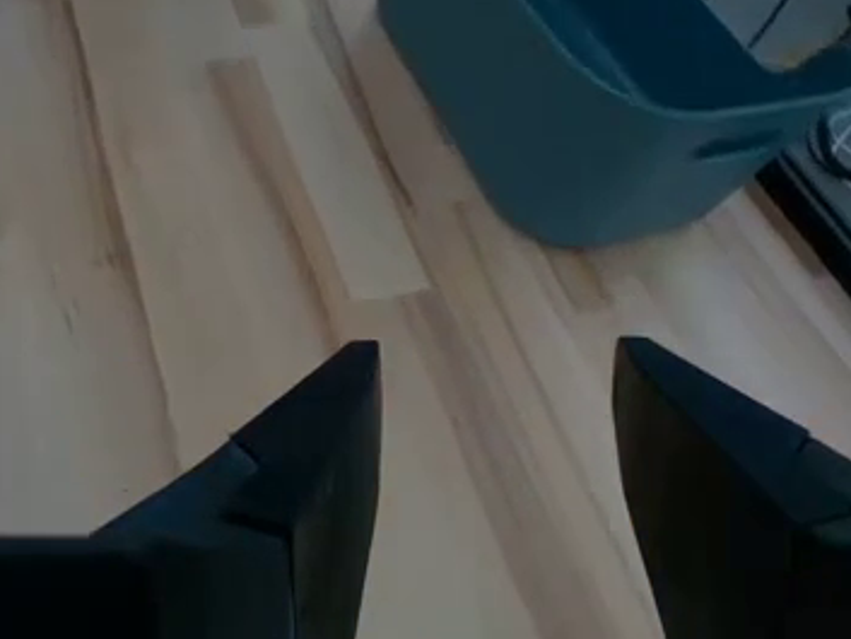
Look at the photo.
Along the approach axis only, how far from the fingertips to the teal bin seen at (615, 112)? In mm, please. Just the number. 233
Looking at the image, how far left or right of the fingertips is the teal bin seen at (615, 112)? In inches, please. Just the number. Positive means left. -3.1
